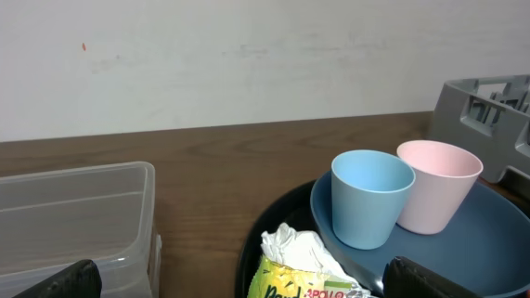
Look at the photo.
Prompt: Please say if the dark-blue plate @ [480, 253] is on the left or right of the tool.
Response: right

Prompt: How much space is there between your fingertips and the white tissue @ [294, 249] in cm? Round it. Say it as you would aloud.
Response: nineteen centimetres

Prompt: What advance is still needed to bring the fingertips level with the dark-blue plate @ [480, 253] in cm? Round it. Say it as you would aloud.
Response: sixteen centimetres

